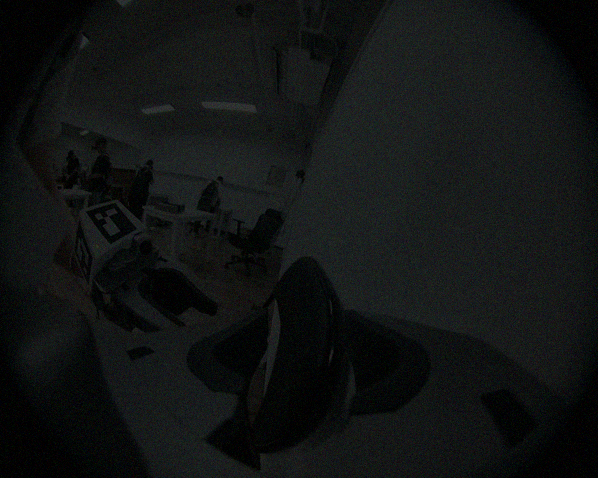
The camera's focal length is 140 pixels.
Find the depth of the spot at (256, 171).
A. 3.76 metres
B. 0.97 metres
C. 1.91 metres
A.
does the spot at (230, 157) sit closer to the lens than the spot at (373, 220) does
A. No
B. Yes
A.
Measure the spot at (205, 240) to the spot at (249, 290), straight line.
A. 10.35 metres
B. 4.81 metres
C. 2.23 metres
C.
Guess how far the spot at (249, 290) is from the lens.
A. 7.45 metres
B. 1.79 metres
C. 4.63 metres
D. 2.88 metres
B.
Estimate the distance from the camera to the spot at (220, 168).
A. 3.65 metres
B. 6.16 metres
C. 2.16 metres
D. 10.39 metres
A.
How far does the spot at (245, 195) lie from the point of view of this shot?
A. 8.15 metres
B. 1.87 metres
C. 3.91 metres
C.
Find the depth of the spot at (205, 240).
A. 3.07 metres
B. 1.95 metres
A.
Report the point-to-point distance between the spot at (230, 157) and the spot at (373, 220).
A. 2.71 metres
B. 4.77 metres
B.
